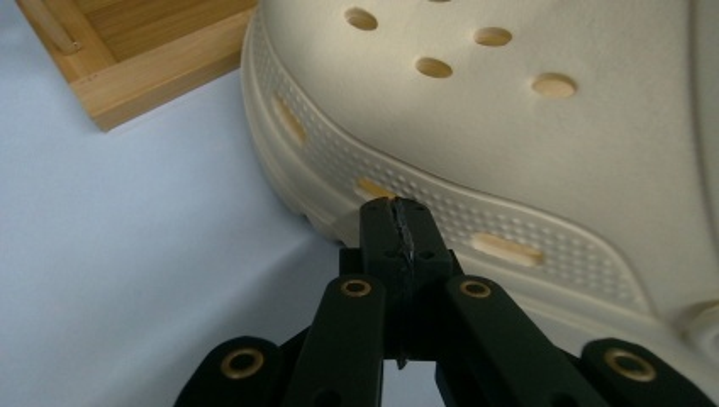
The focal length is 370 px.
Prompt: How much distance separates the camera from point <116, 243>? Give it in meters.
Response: About 0.130 m

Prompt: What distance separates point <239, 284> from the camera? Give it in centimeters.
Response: About 12.9 cm

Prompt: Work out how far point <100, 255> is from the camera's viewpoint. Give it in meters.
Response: About 0.128 m

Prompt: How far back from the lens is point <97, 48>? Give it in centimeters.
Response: About 15.4 cm

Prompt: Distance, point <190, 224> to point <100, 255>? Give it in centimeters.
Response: About 3.1 cm

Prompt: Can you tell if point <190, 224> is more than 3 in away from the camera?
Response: Yes

